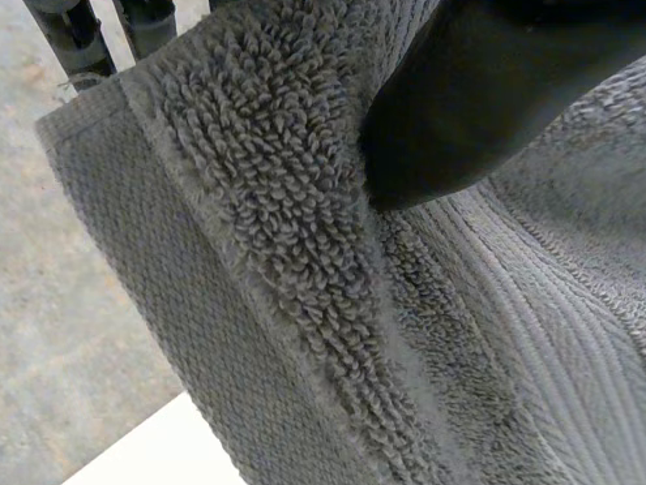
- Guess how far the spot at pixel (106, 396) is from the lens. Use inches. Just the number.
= 24.3
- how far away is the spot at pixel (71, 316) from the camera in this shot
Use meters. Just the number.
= 0.595
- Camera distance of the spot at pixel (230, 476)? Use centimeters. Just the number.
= 43.9
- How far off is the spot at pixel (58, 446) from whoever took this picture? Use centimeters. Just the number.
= 60.0
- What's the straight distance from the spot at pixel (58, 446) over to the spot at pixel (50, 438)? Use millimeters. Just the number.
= 13
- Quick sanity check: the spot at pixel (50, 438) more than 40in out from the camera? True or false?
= false
